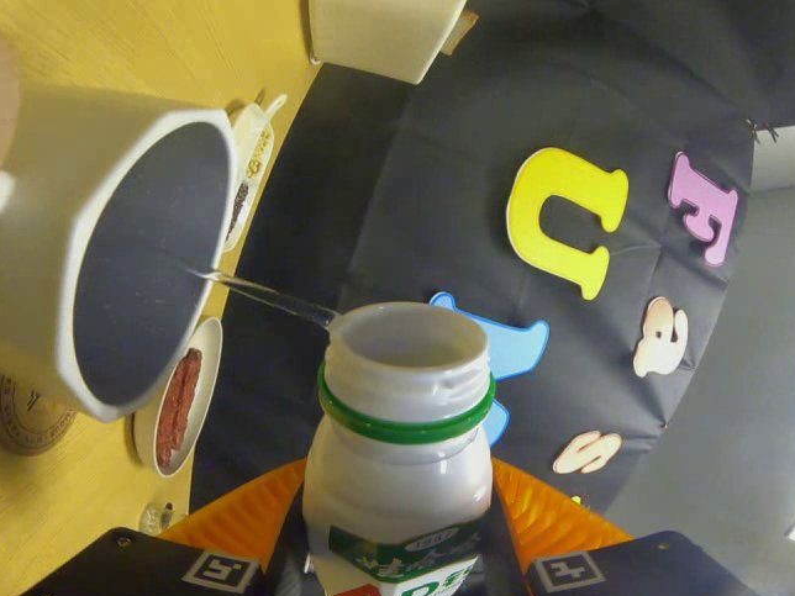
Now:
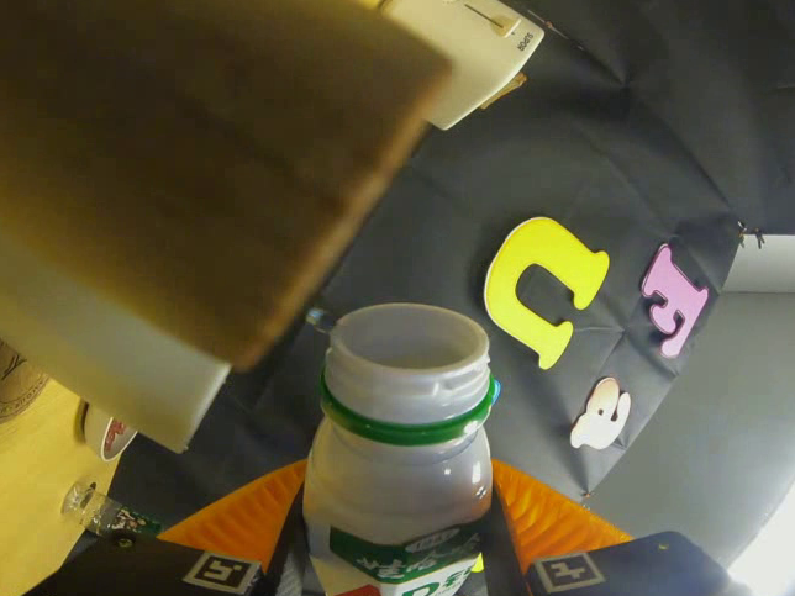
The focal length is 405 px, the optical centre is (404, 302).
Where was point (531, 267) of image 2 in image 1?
[549, 199]
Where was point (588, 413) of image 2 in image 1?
[646, 338]
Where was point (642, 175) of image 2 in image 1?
[636, 89]
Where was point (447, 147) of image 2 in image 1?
[430, 99]
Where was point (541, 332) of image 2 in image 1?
[576, 262]
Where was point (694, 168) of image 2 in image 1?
[686, 74]
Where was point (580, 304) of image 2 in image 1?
[609, 226]
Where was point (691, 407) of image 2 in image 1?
[752, 316]
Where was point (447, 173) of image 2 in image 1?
[439, 124]
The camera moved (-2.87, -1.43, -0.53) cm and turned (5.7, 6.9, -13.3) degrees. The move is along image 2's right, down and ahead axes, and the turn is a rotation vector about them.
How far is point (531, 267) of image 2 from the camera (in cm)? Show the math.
Same point in image 1: (549, 199)
Lens distortion: too large to triangulate
Depth by eye ≈ 94.7 cm
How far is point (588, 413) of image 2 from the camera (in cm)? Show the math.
Same point in image 1: (646, 338)
Lens distortion: too large to triangulate
Depth by eye ≈ 106.2 cm
